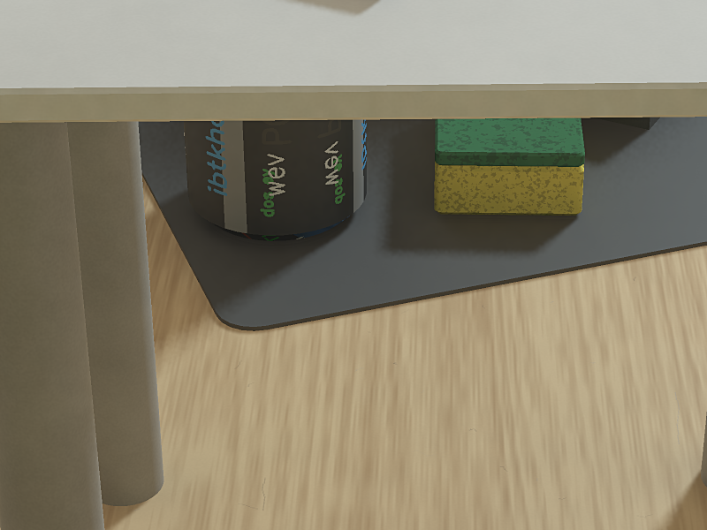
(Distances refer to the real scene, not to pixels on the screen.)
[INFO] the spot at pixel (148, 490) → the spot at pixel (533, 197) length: 22.0 cm
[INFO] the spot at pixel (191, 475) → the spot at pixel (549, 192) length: 20.6 cm
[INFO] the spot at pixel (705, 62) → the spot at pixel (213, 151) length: 35.3 cm
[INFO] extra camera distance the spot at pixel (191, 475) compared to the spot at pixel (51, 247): 20.6 cm
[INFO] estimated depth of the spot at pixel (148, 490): 64.2 cm
